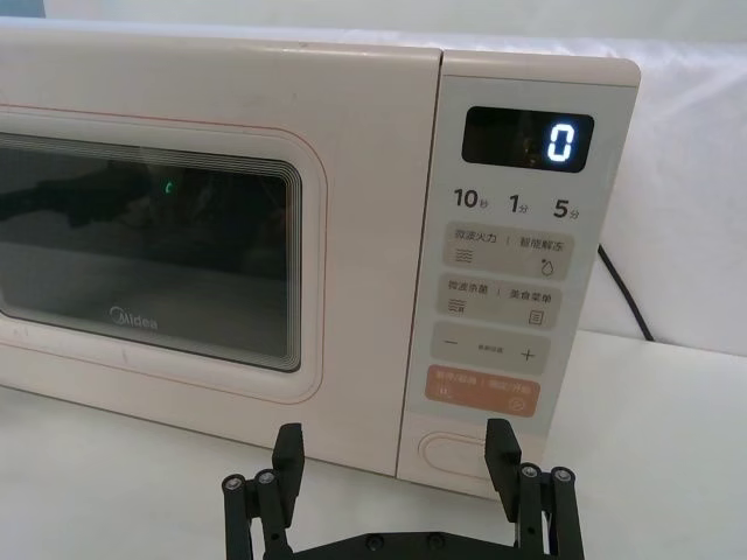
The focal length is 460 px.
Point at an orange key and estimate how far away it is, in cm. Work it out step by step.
Position in the image: (483, 394)
Endpoints: (426, 380), (537, 400)
Apparent size = √((537 - 426)² + (400 - 380)²) = 113 px
Actual size ≈ 5.9 cm
Distance from the camera = focal length · actual size / apparent size = 460 · 5.9 / 113 = 24.0 cm
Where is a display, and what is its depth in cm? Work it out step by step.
Position in the image: (528, 140)
Endpoints: (463, 133), (589, 144)
Apparent size = √((589 - 463)² + (144 - 133)²) = 126 px
Actual size ≈ 5.3 cm
Distance from the camera = focal length · actual size / apparent size = 460 · 5.3 / 126 = 19.3 cm
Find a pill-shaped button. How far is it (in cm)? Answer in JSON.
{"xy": [461, 448], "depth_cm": 26.2}
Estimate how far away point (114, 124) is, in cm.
23.8
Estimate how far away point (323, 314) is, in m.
0.254
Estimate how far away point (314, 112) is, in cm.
21.4
